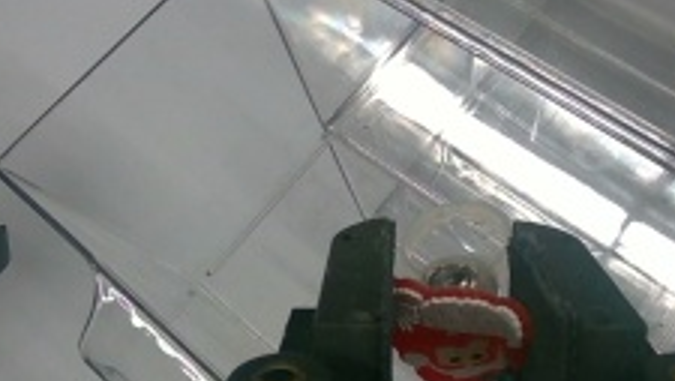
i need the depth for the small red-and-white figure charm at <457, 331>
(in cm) 9.1 centimeters
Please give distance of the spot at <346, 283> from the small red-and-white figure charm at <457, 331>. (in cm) 1.8 centimeters
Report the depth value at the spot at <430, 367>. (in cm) 9.6 centimeters
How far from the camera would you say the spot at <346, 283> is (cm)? 8.7 centimeters
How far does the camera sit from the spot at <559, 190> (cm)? 34.4 centimeters
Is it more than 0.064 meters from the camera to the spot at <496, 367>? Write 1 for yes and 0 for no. 1
